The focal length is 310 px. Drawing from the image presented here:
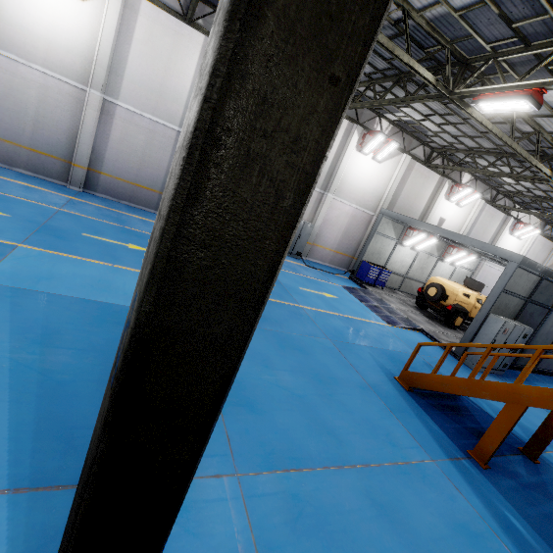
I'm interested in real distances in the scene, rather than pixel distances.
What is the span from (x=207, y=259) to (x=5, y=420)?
4.22 m

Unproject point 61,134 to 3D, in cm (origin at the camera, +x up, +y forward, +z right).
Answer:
(583, 1291, -884)

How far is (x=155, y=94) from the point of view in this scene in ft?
44.1

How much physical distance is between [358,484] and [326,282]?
11425 millimetres

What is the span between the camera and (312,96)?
0.94 metres

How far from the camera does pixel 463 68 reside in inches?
375

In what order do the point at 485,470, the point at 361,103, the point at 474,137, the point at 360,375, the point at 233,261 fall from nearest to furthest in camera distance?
the point at 233,261 → the point at 485,470 → the point at 360,375 → the point at 361,103 → the point at 474,137

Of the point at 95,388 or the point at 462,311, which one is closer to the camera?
the point at 95,388

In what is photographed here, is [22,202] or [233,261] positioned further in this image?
[22,202]

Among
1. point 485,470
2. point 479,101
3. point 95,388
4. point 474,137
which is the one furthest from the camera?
point 474,137

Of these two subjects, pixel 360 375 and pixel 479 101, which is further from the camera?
pixel 479 101

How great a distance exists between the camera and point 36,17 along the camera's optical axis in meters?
11.3

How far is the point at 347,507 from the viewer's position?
14.1 feet

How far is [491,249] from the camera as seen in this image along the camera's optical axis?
1208 cm

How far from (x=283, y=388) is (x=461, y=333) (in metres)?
13.4

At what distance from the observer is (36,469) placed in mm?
3300

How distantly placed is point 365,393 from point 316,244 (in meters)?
12.9

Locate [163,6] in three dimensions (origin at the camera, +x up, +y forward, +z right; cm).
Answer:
(1073, 1236, -448)

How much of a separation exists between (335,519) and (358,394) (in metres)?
3.24

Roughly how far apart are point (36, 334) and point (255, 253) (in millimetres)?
5510

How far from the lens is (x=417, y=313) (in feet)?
53.7

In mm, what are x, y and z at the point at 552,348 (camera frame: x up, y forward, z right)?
(-1340, 5809, 5145)

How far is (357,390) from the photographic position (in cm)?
722
